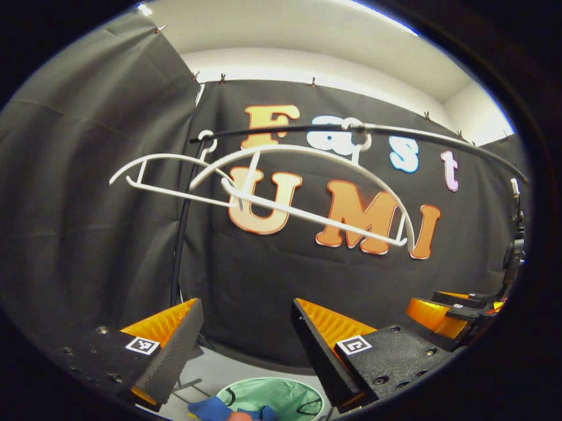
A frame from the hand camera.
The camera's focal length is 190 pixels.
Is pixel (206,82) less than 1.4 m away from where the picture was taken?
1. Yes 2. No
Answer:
1. Yes
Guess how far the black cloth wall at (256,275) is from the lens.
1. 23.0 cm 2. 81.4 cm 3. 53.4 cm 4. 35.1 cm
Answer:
2. 81.4 cm
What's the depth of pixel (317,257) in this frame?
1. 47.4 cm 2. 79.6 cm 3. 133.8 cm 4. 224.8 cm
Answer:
2. 79.6 cm
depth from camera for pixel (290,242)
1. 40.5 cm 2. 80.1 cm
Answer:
2. 80.1 cm
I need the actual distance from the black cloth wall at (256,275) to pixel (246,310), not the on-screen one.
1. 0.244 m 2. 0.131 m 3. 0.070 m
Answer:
1. 0.244 m
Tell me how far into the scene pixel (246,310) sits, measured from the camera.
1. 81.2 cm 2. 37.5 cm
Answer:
1. 81.2 cm
